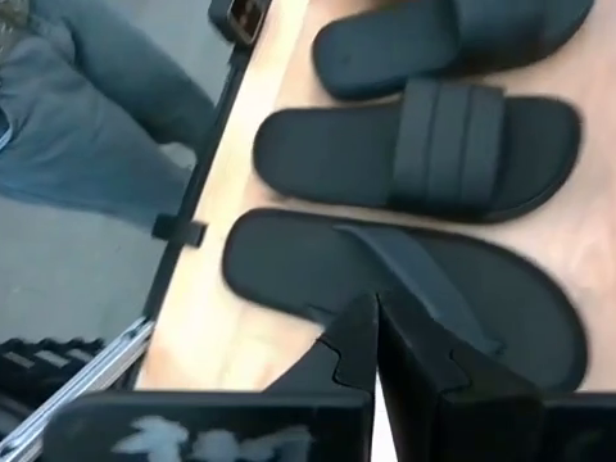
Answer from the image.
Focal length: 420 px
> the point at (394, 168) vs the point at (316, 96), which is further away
the point at (316, 96)
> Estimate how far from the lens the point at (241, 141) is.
Roughly 41.3cm.
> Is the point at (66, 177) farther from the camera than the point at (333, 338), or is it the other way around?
That would be the point at (66, 177).
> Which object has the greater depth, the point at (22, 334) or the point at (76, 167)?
That's the point at (22, 334).
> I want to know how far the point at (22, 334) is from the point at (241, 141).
It comes to 155.0cm.
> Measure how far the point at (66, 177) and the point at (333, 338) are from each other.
About 79.3cm apart.
